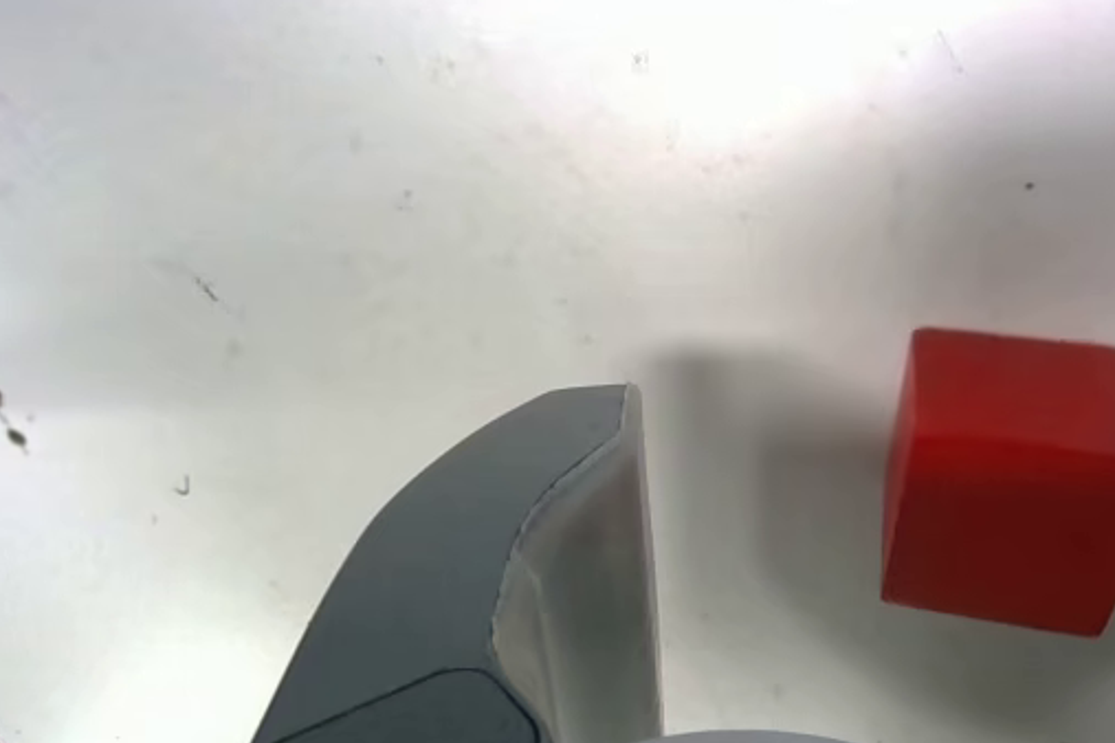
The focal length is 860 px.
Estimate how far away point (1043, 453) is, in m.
0.140
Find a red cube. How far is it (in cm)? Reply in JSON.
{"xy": [1025, 480], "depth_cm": 14.2}
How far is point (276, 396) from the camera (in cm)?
23.0
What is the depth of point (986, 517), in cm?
14.8
